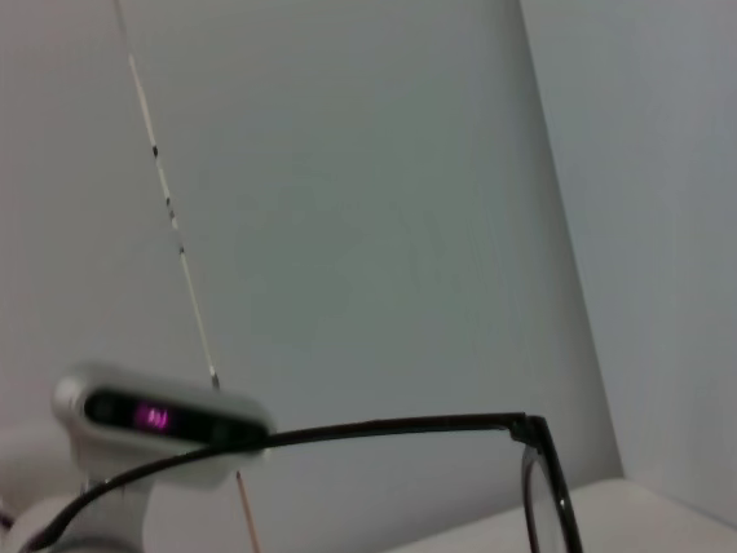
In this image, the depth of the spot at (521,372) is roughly 0.789m.
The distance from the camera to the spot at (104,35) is 0.666m.
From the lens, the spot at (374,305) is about 0.739m away.
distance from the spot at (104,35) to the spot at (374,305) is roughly 0.331m
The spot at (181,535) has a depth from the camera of 0.700m.
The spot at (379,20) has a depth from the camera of 0.729m.
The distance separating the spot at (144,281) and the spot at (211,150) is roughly 0.128m.
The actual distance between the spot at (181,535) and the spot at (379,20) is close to 0.499m.
